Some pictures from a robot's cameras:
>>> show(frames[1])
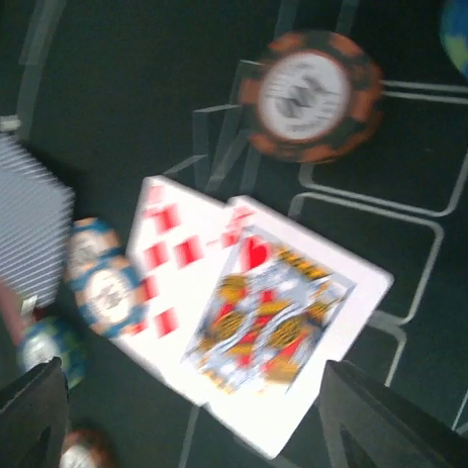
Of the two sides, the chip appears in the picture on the right.
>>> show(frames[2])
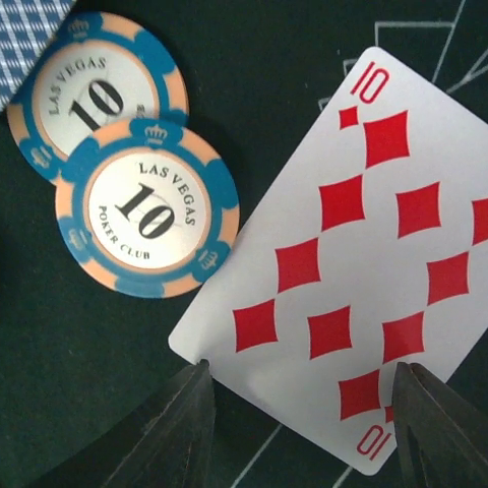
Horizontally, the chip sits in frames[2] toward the left.
